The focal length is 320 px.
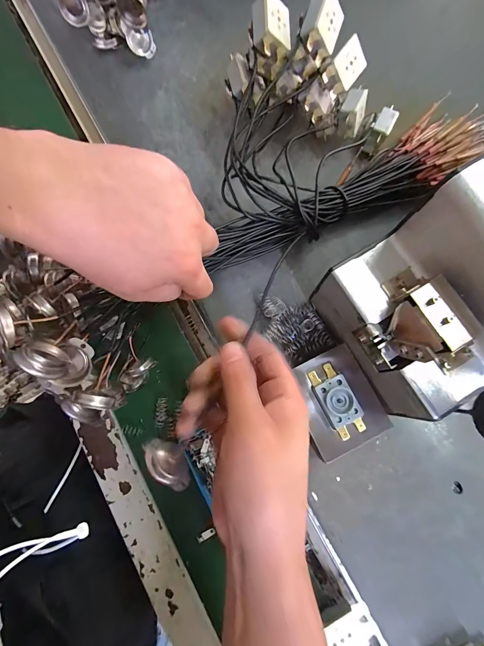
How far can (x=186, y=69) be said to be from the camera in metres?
0.357

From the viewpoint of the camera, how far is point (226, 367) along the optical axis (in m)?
0.196

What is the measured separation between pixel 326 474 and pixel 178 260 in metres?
0.223

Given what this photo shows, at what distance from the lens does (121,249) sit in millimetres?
170

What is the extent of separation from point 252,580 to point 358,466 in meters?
0.154

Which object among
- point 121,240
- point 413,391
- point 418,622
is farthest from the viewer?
point 418,622

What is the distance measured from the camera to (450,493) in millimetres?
276

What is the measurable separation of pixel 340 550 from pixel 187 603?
14.8 centimetres

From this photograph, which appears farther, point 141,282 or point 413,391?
point 413,391

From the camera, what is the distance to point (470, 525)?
0.888 ft

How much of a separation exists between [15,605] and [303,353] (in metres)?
0.282

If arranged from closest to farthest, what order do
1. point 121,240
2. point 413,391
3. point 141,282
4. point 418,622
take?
1. point 121,240
2. point 141,282
3. point 413,391
4. point 418,622

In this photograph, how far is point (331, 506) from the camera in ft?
0.898

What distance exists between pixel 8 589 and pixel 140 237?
26.2 centimetres

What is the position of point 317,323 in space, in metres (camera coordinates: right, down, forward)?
(0.071, 0.000, 0.297)

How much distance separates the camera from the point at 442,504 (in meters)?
0.274

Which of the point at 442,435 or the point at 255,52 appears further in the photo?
the point at 442,435

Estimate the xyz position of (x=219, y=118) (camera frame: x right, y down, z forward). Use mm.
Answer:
(-24, -225, 349)

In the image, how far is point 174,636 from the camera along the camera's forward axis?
282 millimetres

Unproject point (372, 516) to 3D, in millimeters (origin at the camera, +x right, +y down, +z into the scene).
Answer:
(112, 166, 273)

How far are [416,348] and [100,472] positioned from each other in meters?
0.303

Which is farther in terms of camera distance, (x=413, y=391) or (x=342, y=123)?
(x=342, y=123)

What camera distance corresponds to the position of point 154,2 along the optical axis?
1.227 feet
